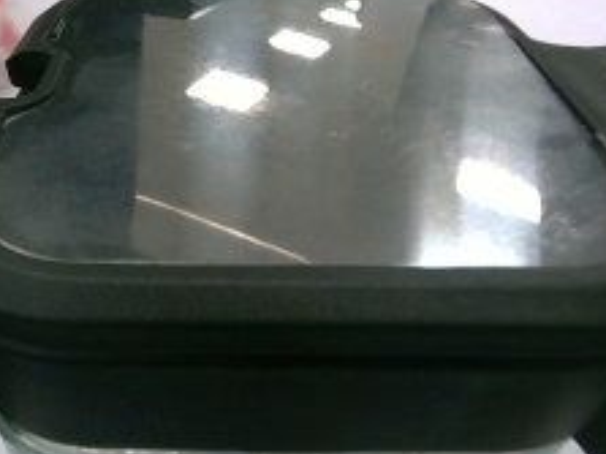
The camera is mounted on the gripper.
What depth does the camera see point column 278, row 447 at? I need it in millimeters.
~64 millimeters
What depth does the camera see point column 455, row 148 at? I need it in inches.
~2.7 inches
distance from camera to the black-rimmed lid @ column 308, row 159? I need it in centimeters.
~6.6 centimeters
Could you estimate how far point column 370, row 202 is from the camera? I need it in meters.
~0.062 meters
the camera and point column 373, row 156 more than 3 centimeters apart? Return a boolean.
true
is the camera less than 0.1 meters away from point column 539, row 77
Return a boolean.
true
